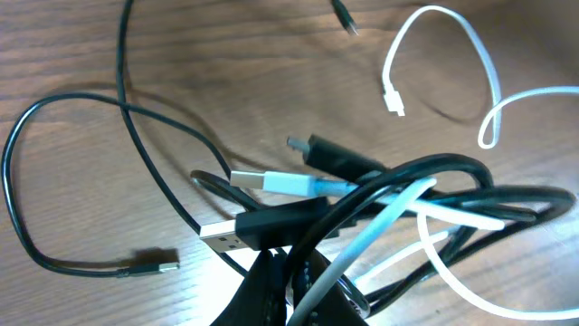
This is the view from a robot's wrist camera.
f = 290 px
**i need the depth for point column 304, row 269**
Around 8.2 centimeters

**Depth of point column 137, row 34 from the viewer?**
Around 21.8 centimeters

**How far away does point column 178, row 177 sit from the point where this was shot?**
Around 22.6 centimeters

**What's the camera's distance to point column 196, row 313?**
Around 23.2 centimeters

